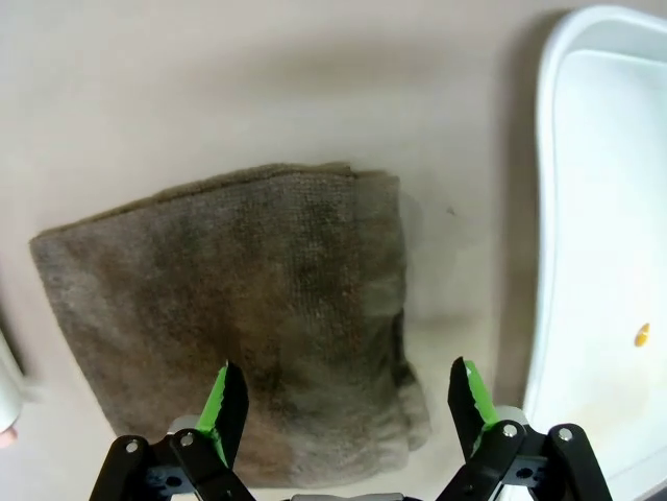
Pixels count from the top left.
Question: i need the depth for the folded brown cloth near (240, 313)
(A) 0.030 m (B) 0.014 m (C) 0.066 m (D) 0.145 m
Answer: D

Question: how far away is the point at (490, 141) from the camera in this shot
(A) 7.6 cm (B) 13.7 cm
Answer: B

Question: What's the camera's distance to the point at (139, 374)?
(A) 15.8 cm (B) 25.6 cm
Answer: A

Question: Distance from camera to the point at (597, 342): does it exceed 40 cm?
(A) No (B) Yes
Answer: A

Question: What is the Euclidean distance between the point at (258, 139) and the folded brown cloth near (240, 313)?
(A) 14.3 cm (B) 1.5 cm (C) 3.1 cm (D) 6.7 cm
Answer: D

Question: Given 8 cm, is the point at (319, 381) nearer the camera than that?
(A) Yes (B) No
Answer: B

